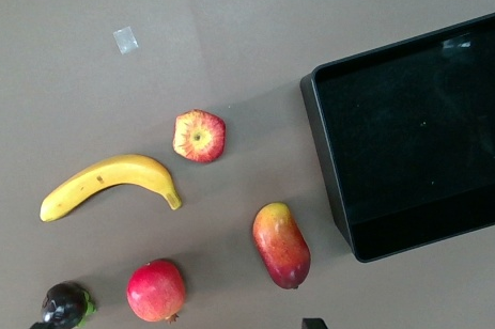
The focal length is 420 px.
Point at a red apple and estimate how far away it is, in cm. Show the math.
Position in the image: (199, 129)
Endpoints: (196, 162), (203, 111)
Size in the image = sqrt((203 - 196)**2 + (162 - 111)**2) = 51 px
Actual size ~ 6.2 cm
Distance from the camera = focal length * actual size / size in the image = 420 * 6.2 / 51 = 51.1 cm
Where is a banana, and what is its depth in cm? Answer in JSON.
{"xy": [133, 168], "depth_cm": 53.5}
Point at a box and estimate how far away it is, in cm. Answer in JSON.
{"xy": [430, 122], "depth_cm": 56.4}
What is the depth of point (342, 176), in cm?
57.6
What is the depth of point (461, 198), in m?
0.569
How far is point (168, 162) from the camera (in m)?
0.569
